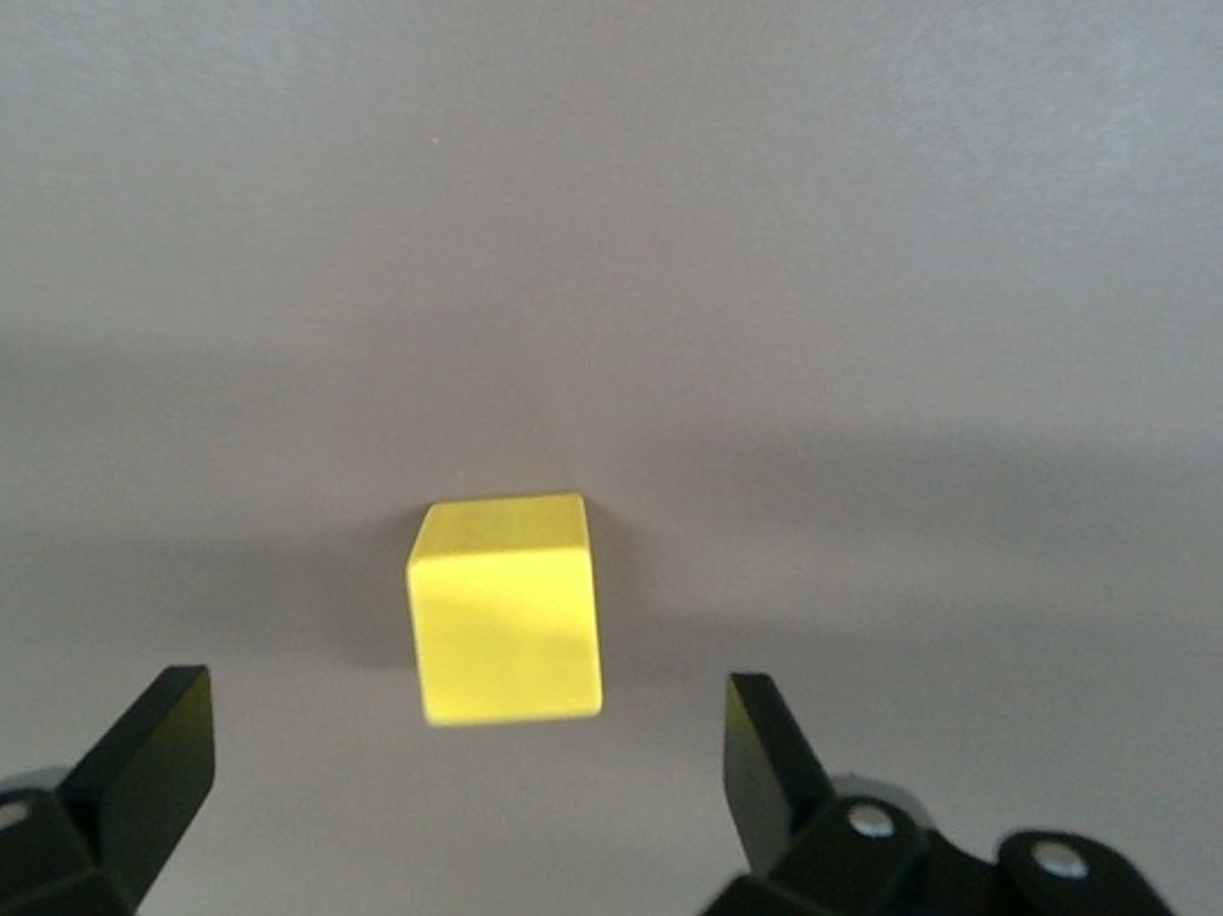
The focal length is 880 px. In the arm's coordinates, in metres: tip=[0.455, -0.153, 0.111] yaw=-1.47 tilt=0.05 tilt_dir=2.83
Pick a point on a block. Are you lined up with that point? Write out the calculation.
Block: at (507, 607)
Spot straight below the gripper: (499, 543)
Gap right in the image ≈ 0.002 m
Gap up in the image ≈ -0.015 m
Image right, in the arm's axes = (cos(yaw), sin(yaw)) = (cos(-1.47), sin(-1.47)) = (0.101, -0.995)
Image up, in the arm's axes = (-sin(yaw), cos(yaw)) = (0.995, 0.101)
Move = gap right * image right + gap up * image up = 0.002 * (0.101, -0.995) + (-0.015) * (0.995, 0.101) = (-0.015, -0.004) m
New position = tip + move = (0.455, -0.153) + (-0.015, -0.004) = (0.440, -0.157) m
Length of the move = sqrt((-0.015)^2 + (-0.004)^2) = 0.016 m
Lined up (within 0.02 m)? 0.016 < 0.02, so yes
